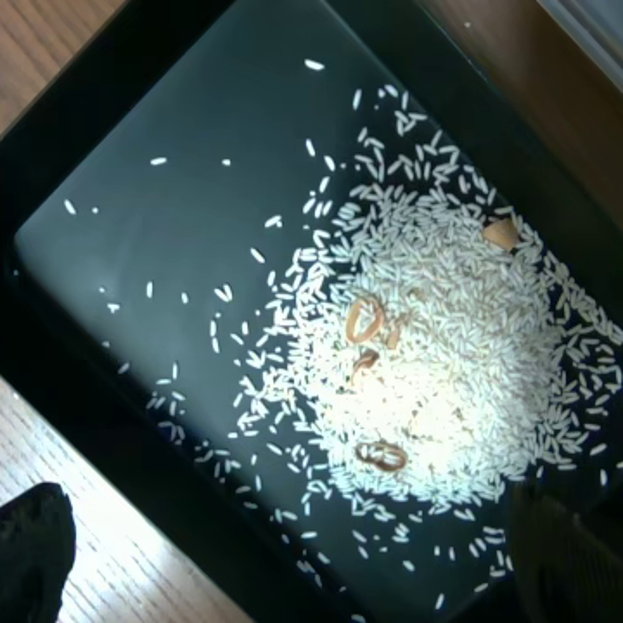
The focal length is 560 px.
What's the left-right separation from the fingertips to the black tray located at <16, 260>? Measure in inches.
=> 4.3 inches to the left, more or less.
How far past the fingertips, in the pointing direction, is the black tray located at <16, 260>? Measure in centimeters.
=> The black tray located at <16, 260>: 14.4 centimeters.
